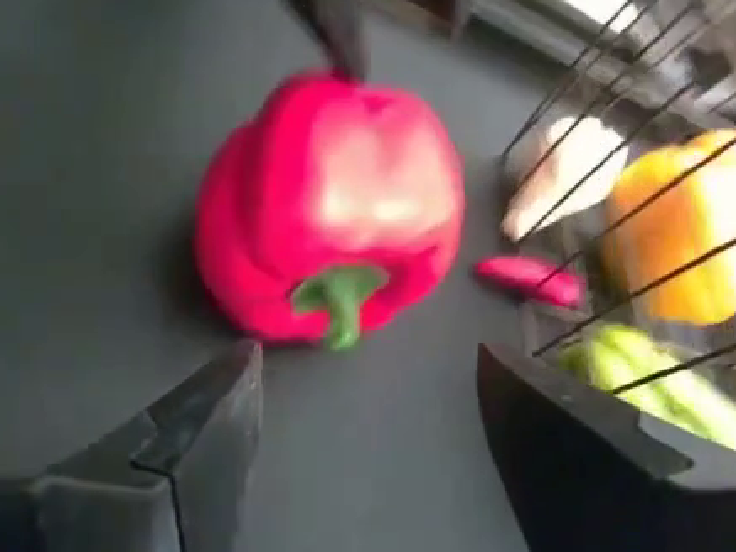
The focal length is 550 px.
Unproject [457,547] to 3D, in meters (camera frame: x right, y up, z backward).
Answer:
(0.031, -0.095, -0.196)

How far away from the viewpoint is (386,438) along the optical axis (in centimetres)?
19.8

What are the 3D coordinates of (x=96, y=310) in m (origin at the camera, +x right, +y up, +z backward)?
(-0.083, -0.011, -0.162)

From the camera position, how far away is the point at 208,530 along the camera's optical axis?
2.83 inches

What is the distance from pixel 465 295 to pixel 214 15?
167 mm

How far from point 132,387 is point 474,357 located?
139 mm

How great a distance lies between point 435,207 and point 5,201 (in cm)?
13.0

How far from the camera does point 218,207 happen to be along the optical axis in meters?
0.148

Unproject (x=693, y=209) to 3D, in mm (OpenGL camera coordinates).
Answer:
(141, 29, -251)

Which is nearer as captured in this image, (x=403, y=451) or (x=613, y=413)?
(x=613, y=413)

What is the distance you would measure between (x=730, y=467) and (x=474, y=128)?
259 millimetres

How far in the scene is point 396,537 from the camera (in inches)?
7.28

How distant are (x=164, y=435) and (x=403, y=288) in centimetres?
10.9

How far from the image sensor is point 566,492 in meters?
0.075

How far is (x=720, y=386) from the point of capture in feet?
1.053

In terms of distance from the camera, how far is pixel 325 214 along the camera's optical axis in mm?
138

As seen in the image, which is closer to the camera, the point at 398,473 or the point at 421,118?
the point at 421,118

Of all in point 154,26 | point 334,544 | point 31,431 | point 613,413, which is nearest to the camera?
point 613,413

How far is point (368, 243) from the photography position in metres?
0.145

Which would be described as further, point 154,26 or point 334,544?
point 154,26

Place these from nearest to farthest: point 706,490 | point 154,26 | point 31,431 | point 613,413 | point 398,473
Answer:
point 706,490 → point 613,413 → point 31,431 → point 398,473 → point 154,26

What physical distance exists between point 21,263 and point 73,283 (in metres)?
0.016

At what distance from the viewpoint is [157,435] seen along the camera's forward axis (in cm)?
6.6
